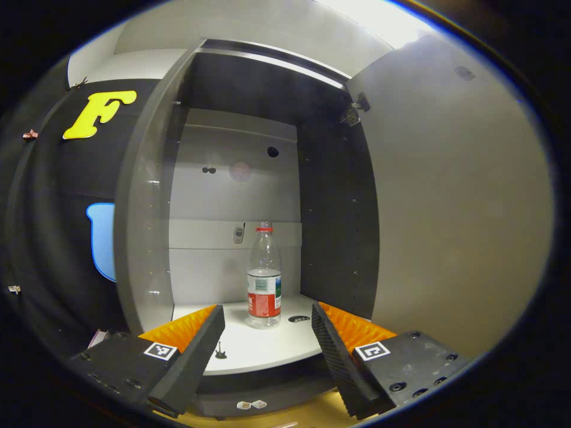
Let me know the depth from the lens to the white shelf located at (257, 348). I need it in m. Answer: 0.222m
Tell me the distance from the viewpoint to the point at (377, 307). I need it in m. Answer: 0.274m
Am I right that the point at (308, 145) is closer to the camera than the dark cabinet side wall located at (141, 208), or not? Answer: no
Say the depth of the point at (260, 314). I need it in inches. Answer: 11.8in
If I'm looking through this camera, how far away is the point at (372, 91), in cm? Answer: 28.4cm
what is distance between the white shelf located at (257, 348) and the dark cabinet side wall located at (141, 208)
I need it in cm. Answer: 27.5cm
